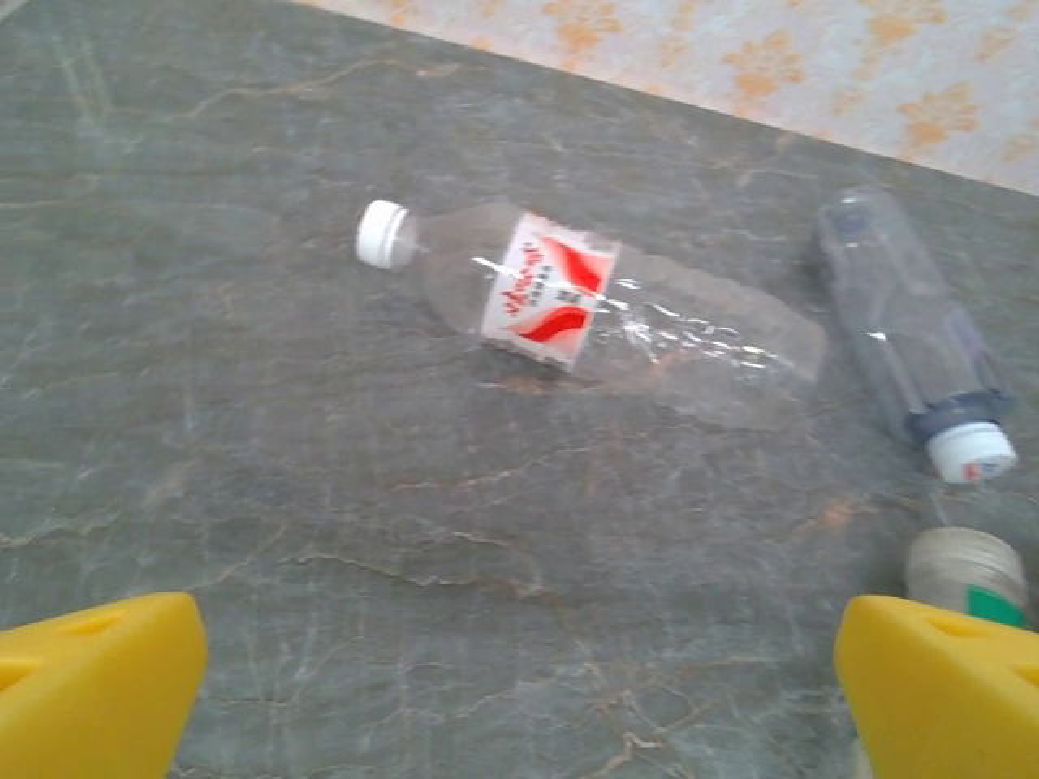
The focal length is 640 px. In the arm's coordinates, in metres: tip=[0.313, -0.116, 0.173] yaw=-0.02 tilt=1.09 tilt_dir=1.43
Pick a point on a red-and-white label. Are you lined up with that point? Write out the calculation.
Red-and-white label: pixel (554, 275)
Spot straight below the gripper: (423, 755)
Gap right in the picture ≈ 0.037 m
Gap up in the picture ≈ 0.181 m
Picture right, in the arm's axes = (cos(yaw), sin(yaw)) = (cos(-0.02), sin(-0.02)) = (1.000, -0.020)
Picture up, in the arm's axes = (-sin(yaw), cos(yaw)) = (0.020, 1.000)
Move = gap right × picture right + gap up × picture up = 0.037 × (1.000, -0.020) + 0.181 × (0.020, 1.000) = (0.041, 0.180) m
New position = tip + move = (0.313, -0.116) + (0.041, 0.180) = (0.354, 0.064) m
Distance to move = √(0.041² + 0.180²) = 0.185 m
Lined up (within 0.02 m)? 0.185 ≥ 0.02, so no
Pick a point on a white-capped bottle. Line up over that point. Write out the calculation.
White-capped bottle: pixel (637, 323)
Spot straight below the gripper: (423, 755)
Gap right in the picture ≈ 0.077 m
Gap up in the picture ≈ 0.165 m
Picture right, in the arm's axes = (cos(yaw), sin(yaw)) = (cos(-0.02), sin(-0.02)) = (1.000, -0.020)
Picture up, in the arm's axes = (-sin(yaw), cos(yaw)) = (0.020, 1.000)
Move = gap right × picture right + gap up × picture up = 0.077 × (1.000, -0.020) + 0.165 × (0.020, 1.000) = (0.080, 0.163) m
New position = tip + move = (0.313, -0.116) + (0.080, 0.163) = (0.393, 0.047) m
Distance to move = √(0.080² + 0.163²) = 0.182 m
Lined up already (within 0.02 m)? 0.182 ≥ 0.02, so no
